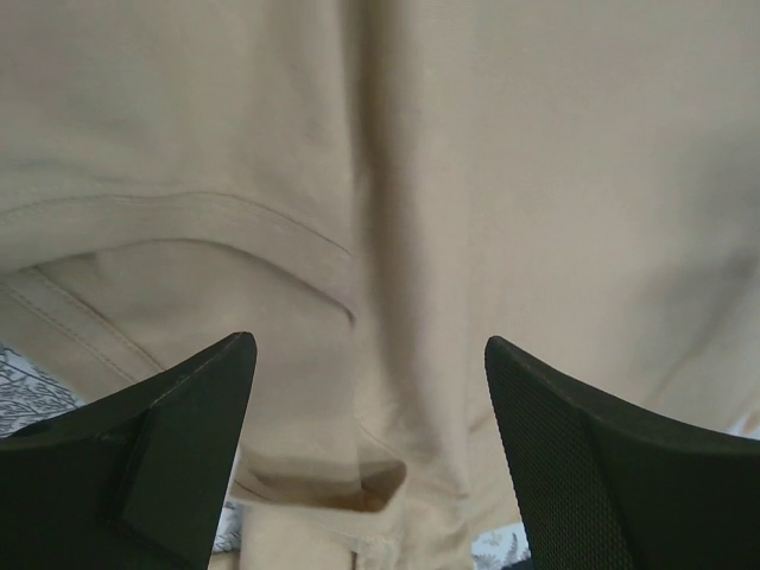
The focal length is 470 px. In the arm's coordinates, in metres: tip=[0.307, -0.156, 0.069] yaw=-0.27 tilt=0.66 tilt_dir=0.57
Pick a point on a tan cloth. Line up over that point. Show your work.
Tan cloth: at (378, 184)
Where the gripper would land: (312, 291)
Error right in the image ~ 0.029 m
Error up in the image ~ 0.041 m
Image right, in the arm's axes = (cos(yaw), sin(yaw)) = (cos(-0.27), sin(-0.27)) = (0.964, -0.267)
Image up, in the arm's axes = (-sin(yaw), cos(yaw)) = (0.267, 0.964)
Move = error right * image right + error up * image up = 0.029 * (0.964, -0.267) + 0.041 * (0.267, 0.964) = (0.039, 0.032) m
Goal = tip + move = (0.307, -0.156) + (0.039, 0.032) = (0.346, -0.124) m
Distance to move = sqrt(0.039**2 + 0.032**2) = 0.050 m
Lined up before moving (within 0.02 m)? 0.050 >= 0.02, so no
